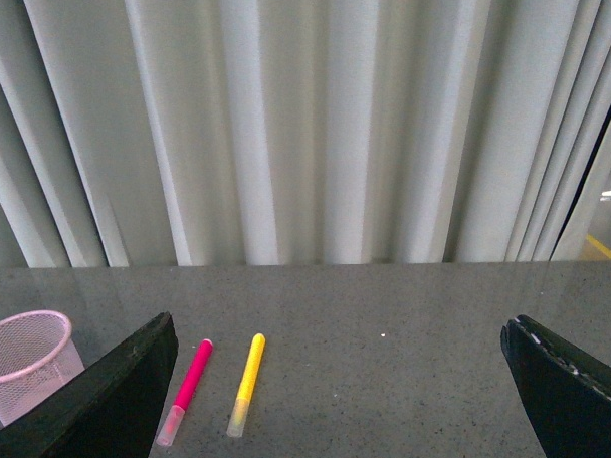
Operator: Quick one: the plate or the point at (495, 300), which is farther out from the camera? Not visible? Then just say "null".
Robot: null
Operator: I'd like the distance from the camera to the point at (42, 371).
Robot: 34.0 cm
